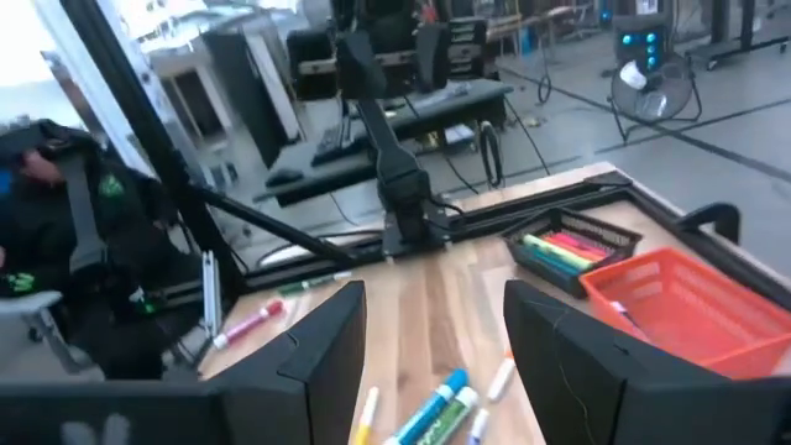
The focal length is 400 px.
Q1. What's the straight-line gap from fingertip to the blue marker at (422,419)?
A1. 33.9 centimetres

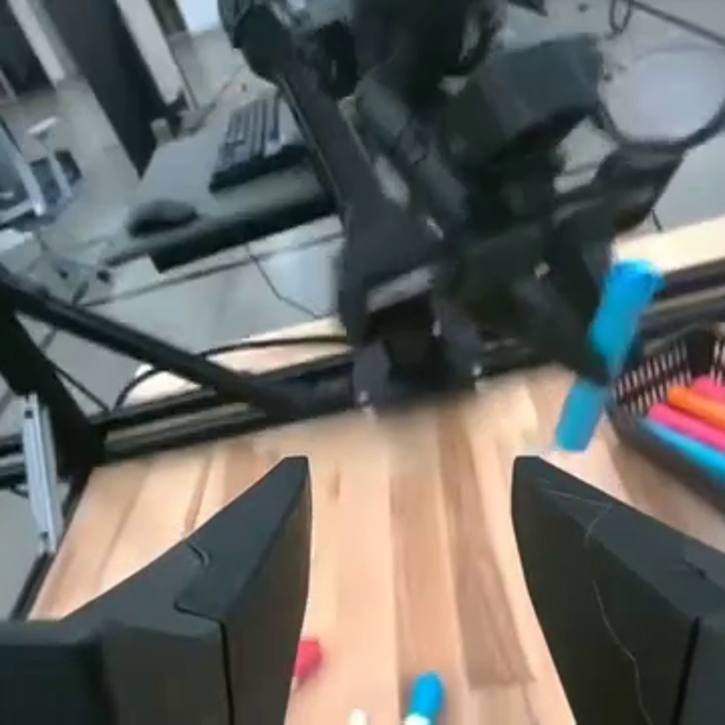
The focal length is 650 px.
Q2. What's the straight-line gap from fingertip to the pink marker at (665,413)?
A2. 44.5 centimetres

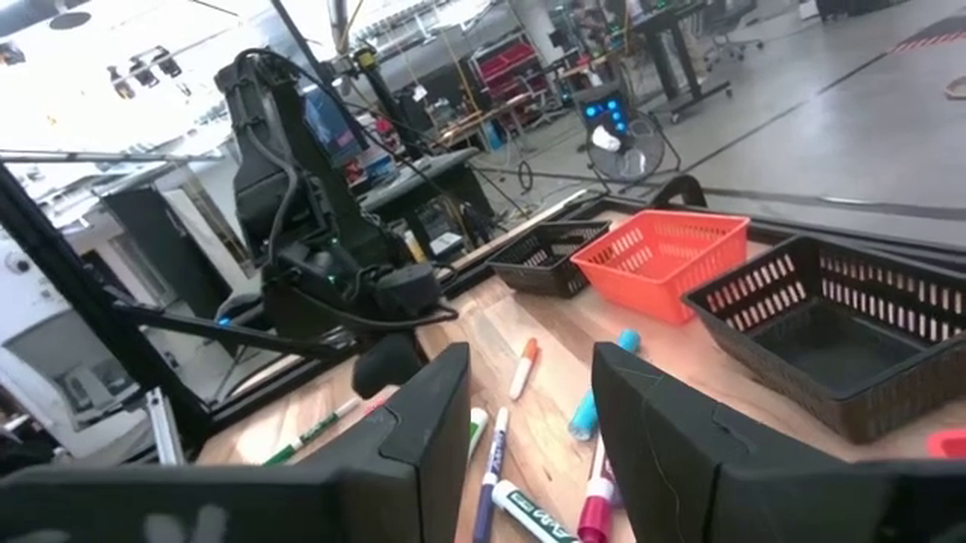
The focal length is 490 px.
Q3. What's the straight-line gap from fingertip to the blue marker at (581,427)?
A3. 28.5 centimetres

